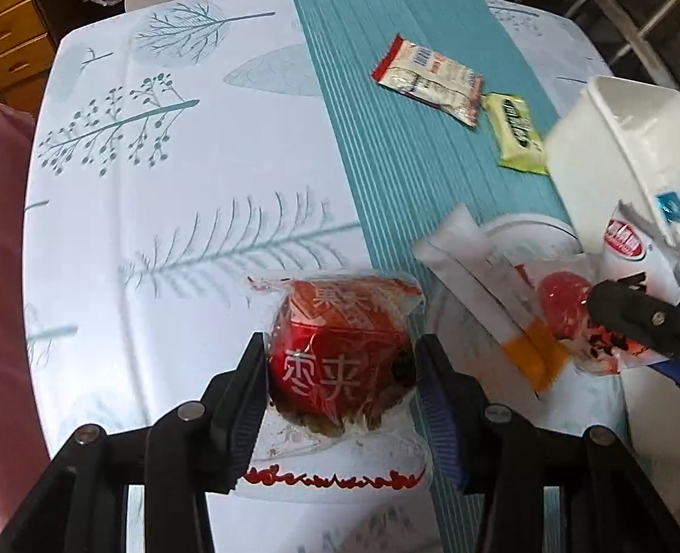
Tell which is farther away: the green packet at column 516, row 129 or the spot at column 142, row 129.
the green packet at column 516, row 129
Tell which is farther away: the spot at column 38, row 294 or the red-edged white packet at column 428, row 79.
the red-edged white packet at column 428, row 79
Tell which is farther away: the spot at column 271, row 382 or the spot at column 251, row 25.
the spot at column 251, row 25
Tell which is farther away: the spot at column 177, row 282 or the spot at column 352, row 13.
the spot at column 352, row 13
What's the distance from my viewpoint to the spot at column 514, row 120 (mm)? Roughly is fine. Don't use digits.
two hundred forty-four millimetres
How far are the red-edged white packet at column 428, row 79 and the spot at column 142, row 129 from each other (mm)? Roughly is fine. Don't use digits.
two hundred eleven millimetres
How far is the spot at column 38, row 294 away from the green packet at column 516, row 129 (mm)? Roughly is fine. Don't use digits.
three hundred fifty-nine millimetres
